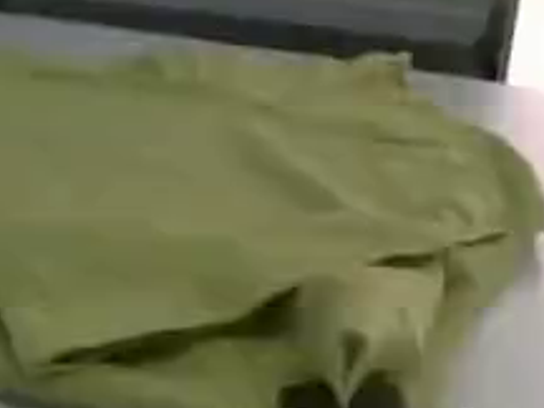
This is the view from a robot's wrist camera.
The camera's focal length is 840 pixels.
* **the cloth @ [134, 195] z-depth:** 352 mm
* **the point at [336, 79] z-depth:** 511 mm
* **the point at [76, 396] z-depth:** 237 mm
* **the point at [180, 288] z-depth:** 274 mm
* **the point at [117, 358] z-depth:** 252 mm
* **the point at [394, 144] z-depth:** 420 mm
